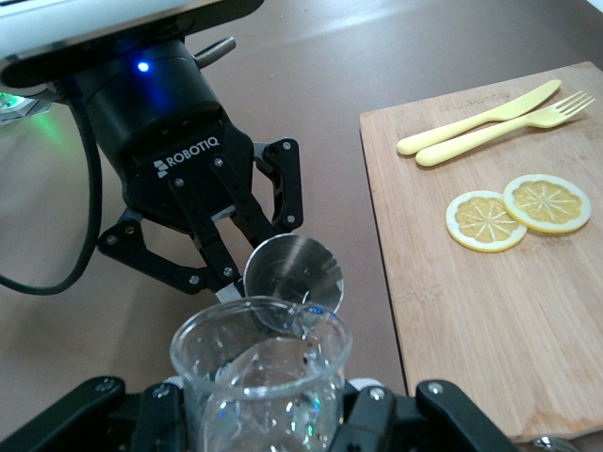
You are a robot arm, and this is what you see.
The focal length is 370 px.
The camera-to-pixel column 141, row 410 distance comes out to 101 mm.
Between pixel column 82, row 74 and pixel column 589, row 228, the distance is 331 mm.
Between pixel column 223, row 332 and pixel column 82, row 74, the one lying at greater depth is pixel column 82, row 74.
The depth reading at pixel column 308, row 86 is 524 mm.
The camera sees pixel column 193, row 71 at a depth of 199 mm.
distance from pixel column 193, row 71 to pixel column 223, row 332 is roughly 142 mm
